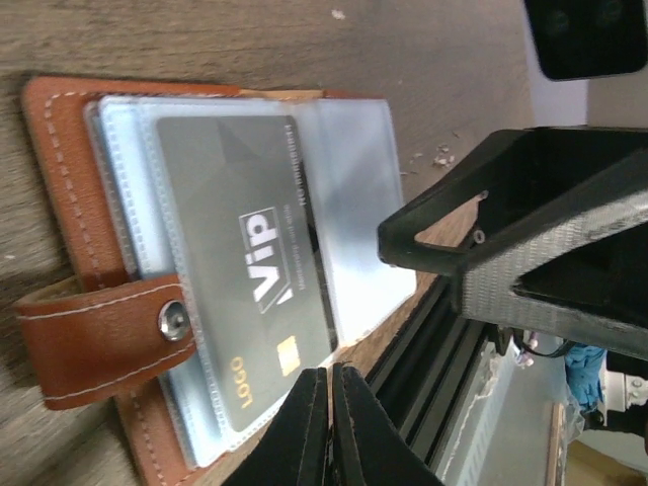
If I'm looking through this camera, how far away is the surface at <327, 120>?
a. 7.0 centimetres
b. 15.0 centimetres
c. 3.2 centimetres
b
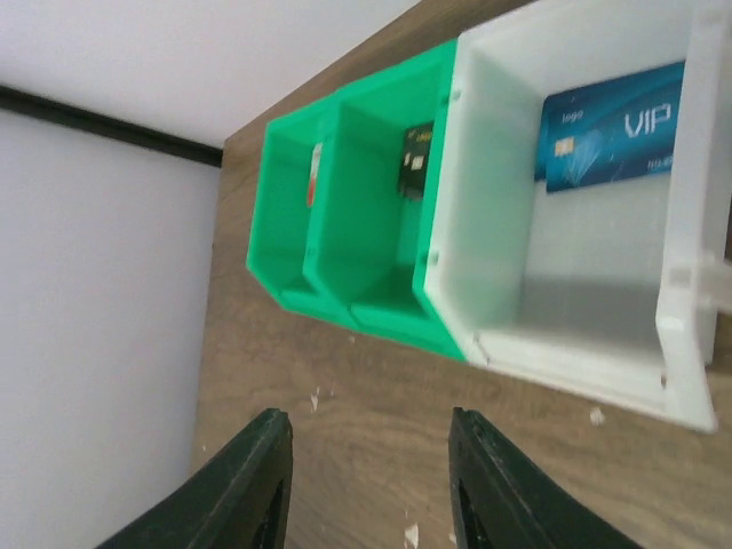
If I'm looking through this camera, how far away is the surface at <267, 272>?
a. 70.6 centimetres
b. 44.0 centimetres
b
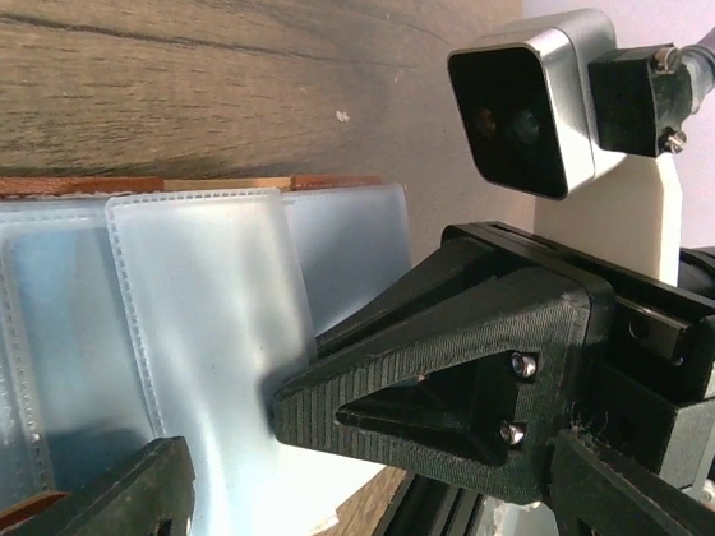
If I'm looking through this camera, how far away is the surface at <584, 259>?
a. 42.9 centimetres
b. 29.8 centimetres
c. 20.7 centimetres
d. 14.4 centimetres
d
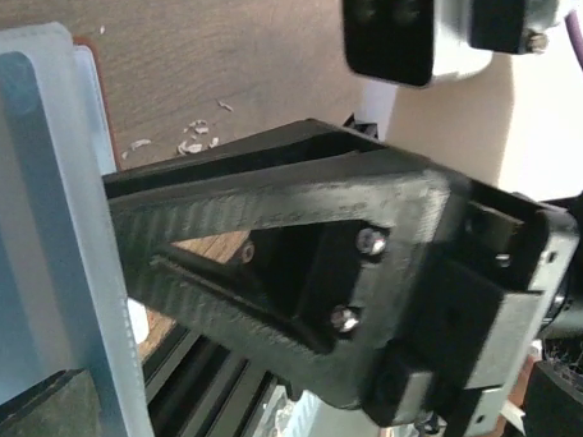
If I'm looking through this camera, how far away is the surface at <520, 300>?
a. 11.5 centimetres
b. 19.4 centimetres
a
